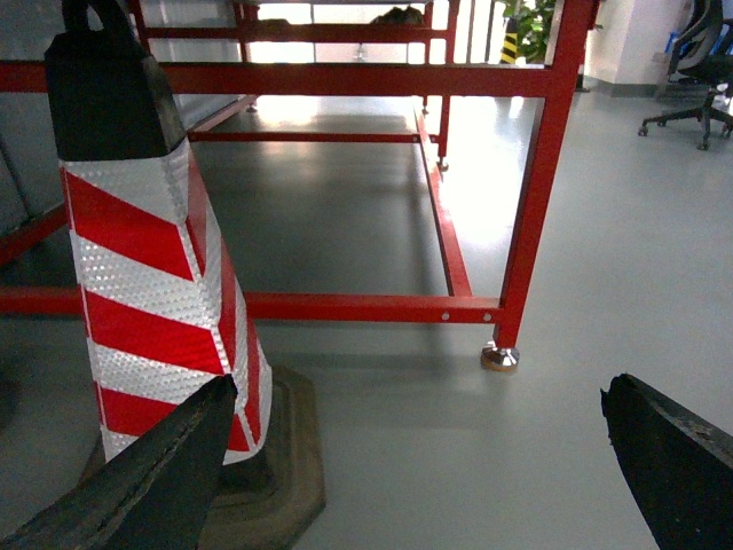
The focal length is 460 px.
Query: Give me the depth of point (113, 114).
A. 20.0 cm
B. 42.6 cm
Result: B. 42.6 cm
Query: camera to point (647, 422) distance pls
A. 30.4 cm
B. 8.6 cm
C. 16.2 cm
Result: B. 8.6 cm
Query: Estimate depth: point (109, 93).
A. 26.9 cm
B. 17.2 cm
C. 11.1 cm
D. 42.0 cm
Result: D. 42.0 cm
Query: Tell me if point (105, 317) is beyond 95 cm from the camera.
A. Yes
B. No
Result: B. No
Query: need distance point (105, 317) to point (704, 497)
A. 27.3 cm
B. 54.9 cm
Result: B. 54.9 cm
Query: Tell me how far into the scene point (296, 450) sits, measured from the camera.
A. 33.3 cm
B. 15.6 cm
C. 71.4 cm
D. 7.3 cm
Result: C. 71.4 cm
